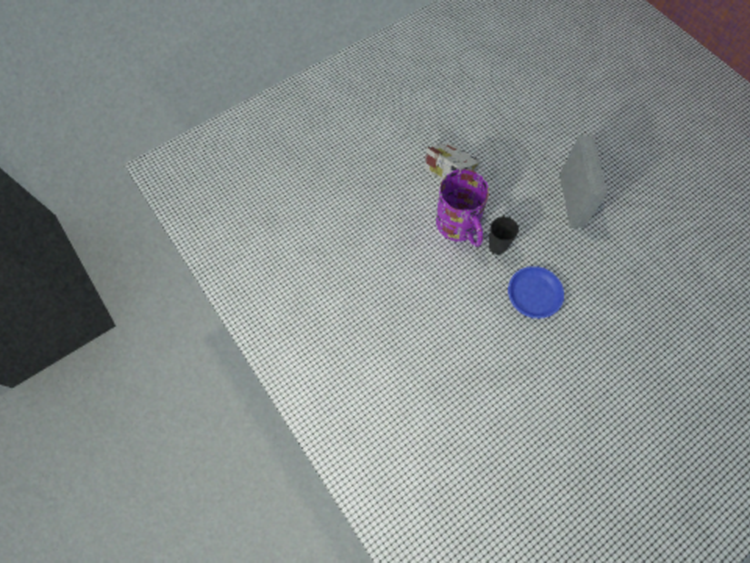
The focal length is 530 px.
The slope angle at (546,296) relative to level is 1°.
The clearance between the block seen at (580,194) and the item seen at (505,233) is 117 mm.
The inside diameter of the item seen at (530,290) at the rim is 89 mm.
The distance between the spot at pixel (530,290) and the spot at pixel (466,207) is 198 mm.
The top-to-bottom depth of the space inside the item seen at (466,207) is 106 mm.
